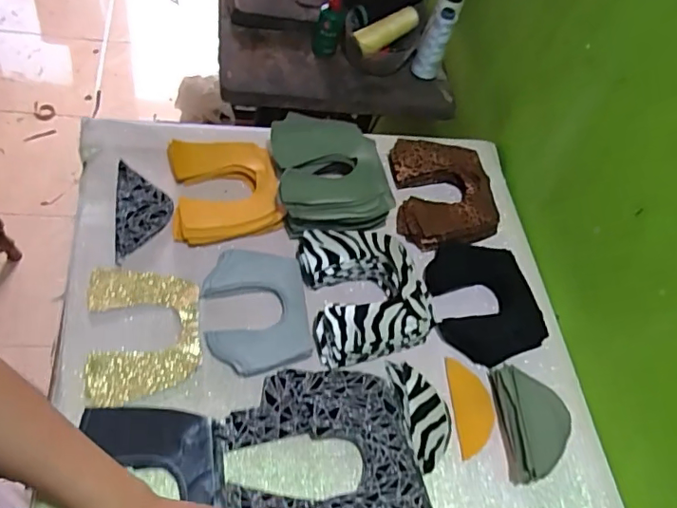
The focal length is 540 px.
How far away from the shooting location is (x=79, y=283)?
1.898ft

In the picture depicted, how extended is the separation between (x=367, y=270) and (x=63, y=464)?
1.313 ft

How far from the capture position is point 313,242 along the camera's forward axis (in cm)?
64.9

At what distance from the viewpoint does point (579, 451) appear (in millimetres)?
623

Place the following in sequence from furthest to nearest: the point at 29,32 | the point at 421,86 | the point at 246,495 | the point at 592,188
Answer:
the point at 29,32
the point at 421,86
the point at 592,188
the point at 246,495

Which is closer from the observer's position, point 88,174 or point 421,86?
point 88,174

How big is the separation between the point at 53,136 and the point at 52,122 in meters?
0.045

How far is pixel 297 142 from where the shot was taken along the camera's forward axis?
0.711 metres

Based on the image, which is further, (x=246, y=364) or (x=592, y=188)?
(x=592, y=188)

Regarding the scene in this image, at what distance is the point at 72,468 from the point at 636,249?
1.902 feet

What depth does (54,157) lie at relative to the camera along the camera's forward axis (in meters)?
1.576

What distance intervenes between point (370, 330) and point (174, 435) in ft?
0.761

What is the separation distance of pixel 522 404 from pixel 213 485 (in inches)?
13.50

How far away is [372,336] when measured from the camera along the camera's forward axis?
23.09 inches

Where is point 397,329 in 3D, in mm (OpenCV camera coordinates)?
(64, 85, 605)

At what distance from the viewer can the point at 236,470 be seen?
517 millimetres

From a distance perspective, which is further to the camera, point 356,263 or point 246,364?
point 356,263

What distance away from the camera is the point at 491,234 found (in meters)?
0.757

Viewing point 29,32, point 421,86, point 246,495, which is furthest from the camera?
point 29,32

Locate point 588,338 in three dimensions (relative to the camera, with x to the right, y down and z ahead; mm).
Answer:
(295, 102, 670)

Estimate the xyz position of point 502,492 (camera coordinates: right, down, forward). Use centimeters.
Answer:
(17.0, 24.9, 57.2)

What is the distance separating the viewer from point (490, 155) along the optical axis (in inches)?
33.31

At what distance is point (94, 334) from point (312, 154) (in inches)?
13.94
